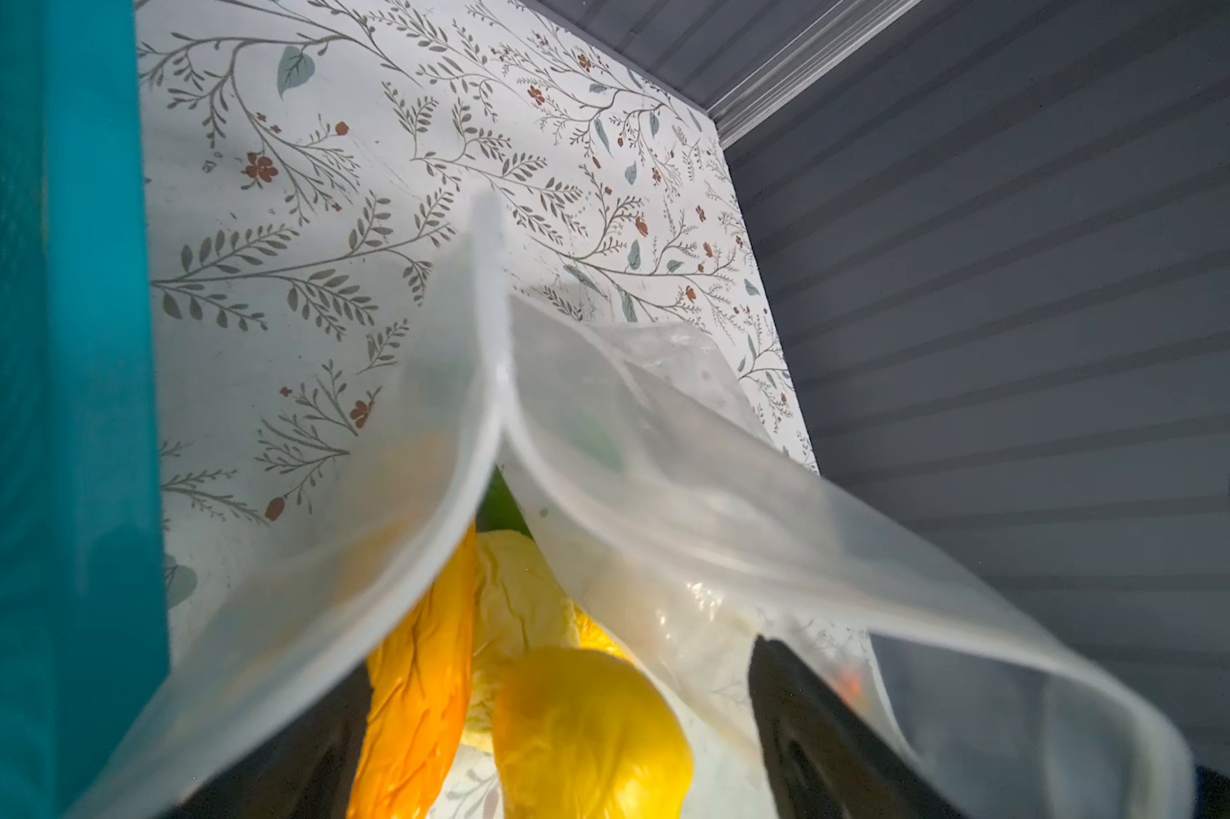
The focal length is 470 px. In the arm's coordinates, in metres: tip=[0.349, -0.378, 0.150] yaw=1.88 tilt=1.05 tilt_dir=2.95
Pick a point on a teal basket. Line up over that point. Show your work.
Teal basket: at (22, 32)
Going straight down, the gripper lands at: (435, 656)
Error right in the image ≈ -0.109 m
Error up in the image ≈ 0.106 m
Image right, in the arm's axes = (cos(yaw), sin(yaw)) = (cos(1.88), sin(1.88)) = (-0.304, 0.953)
Image up, in the arm's axes = (-sin(yaw), cos(yaw)) = (-0.953, -0.304)
Move = error right * image right + error up * image up = -0.109 * (-0.304, 0.953) + 0.106 * (-0.953, -0.304) = (-0.068, -0.136) m
Goal = tip + move = (0.349, -0.378) + (-0.068, -0.136) = (0.281, -0.514) m
Distance to move = sqrt((-0.068)^2 + (-0.136)^2) = 0.152 m
Already lined up (within 0.02 m)? 0.152 >= 0.02, so no
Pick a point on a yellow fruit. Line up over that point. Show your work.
Yellow fruit: at (590, 739)
Going straight down, the gripper lands at: (435, 656)
Error right in the image ≈ 0.030 m
Error up in the image ≈ -0.018 m
Image right, in the arm's axes = (cos(yaw), sin(yaw)) = (cos(1.88), sin(1.88)) = (-0.304, 0.953)
Image up, in the arm's axes = (-sin(yaw), cos(yaw)) = (-0.953, -0.304)
Move = error right * image right + error up * image up = 0.030 * (-0.304, 0.953) + (-0.018) * (-0.953, -0.304) = (0.008, 0.034) m
Goal = tip + move = (0.349, -0.378) + (0.008, 0.034) = (0.357, -0.344) m
Distance to move = sqrt(0.008^2 + 0.034^2) = 0.035 m
Already lined up (within 0.02 m)? 0.035 >= 0.02, so no
